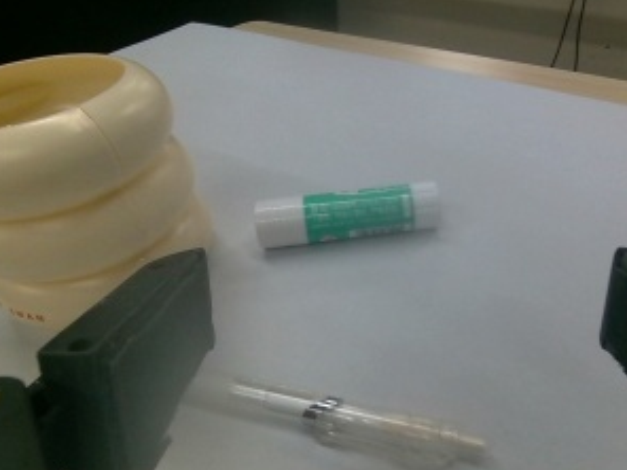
the surface at (102,113) camera range: 177 mm.
the surface at (602,11) camera range: 1165 mm.
the surface at (81,34) camera range: 831 mm.
the surface at (365,66) camera range: 435 mm.
the surface at (342,363) camera range: 190 mm.
